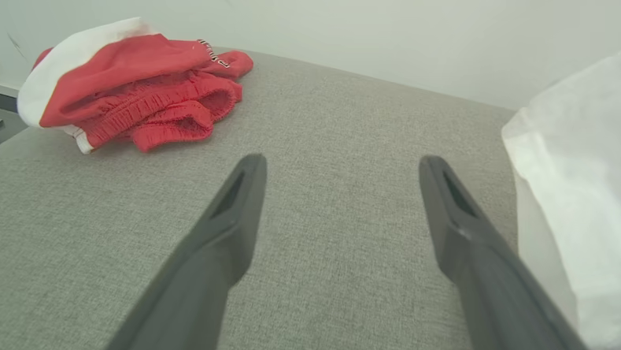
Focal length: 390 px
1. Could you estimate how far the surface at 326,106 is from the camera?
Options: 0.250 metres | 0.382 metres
0.382 metres
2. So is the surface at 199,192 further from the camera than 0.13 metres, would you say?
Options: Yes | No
Yes
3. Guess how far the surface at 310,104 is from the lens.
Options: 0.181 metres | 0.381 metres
0.381 metres
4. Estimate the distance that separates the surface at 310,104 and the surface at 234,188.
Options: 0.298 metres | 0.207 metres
0.298 metres
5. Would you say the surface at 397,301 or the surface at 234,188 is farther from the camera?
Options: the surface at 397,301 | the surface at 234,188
the surface at 397,301
